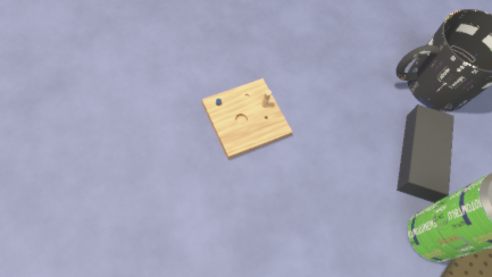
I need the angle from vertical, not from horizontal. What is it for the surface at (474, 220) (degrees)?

~0°

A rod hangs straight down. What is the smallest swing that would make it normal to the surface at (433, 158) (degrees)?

~0°

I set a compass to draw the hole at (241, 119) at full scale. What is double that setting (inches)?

~0.6 inches

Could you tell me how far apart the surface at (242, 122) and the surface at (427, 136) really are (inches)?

~8.2 inches

